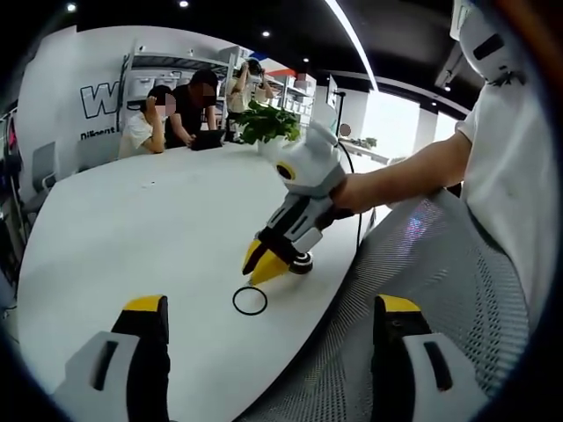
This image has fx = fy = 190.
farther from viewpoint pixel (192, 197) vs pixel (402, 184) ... pixel (192, 197)
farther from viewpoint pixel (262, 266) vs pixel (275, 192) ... pixel (275, 192)
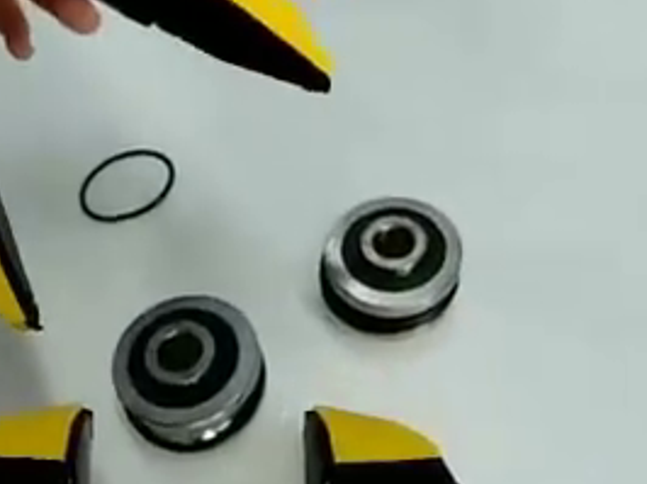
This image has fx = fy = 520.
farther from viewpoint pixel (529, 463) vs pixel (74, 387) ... pixel (74, 387)
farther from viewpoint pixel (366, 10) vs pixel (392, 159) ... pixel (366, 10)
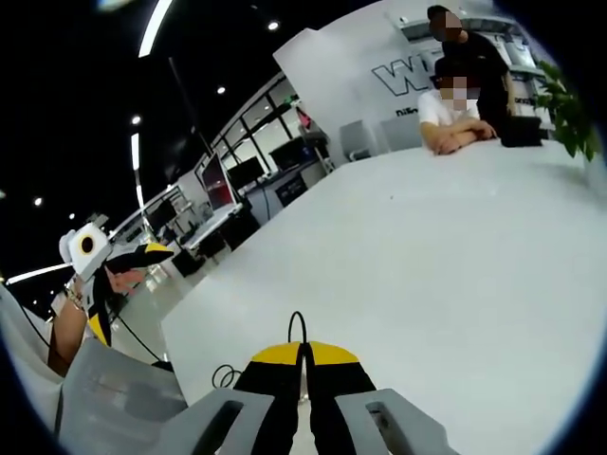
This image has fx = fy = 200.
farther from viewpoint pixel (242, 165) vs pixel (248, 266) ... pixel (242, 165)
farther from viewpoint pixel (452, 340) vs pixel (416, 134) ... pixel (416, 134)
